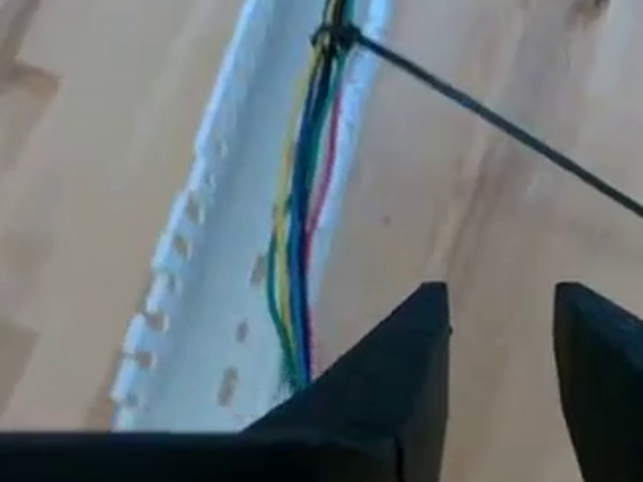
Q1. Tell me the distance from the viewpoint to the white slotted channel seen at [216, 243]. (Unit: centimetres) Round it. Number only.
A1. 29

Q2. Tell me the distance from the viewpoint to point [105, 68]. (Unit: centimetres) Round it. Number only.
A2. 32

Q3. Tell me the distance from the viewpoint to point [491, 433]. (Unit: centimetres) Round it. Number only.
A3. 26

